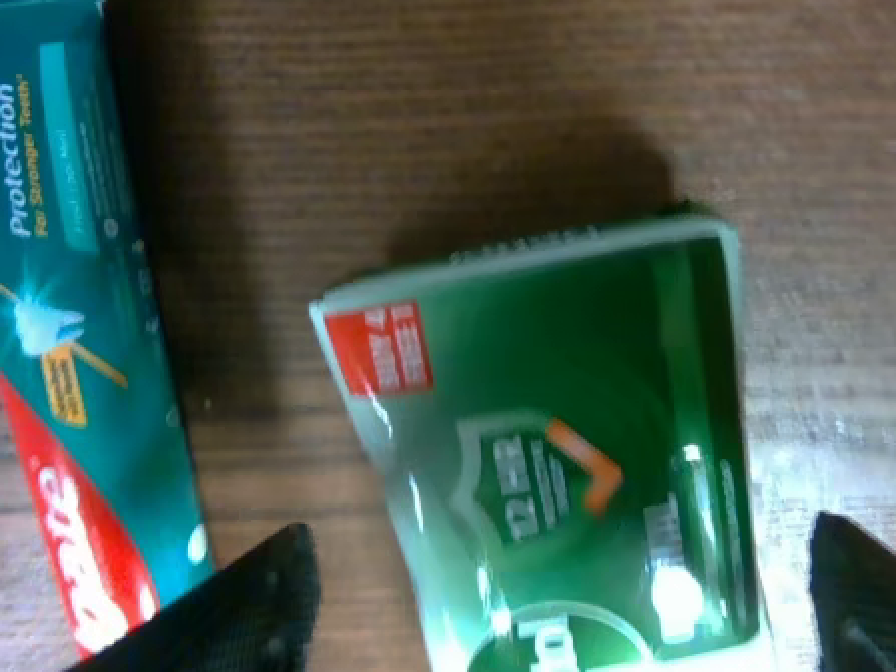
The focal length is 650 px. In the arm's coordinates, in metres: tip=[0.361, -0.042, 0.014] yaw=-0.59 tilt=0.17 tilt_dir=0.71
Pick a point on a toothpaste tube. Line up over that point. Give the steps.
Toothpaste tube: at (9, 85)
Spot straight below the gripper: (538, 559)
Error right in the picture ≈ -0.071 m
Error up in the picture ≈ 0.065 m
Picture right, in the arm's axes = (cos(yaw), sin(yaw)) = (cos(-0.59), sin(-0.59)) = (0.831, -0.556)
Picture up, in the arm's axes = (-sin(yaw), cos(yaw)) = (0.556, 0.831)
Move = error right × picture right + error up × picture up = -0.071 × (0.831, -0.556) + 0.065 × (0.556, 0.831) = (-0.023, 0.093) m
Target = tip + move = (0.361, -0.042) + (-0.023, 0.093) = (0.338, 0.051) m
Distance to move = √((-0.023)² + 0.093²) = 0.096 m
Lined up to begin with (within 0.02 m)? 0.096 ≥ 0.02, so no
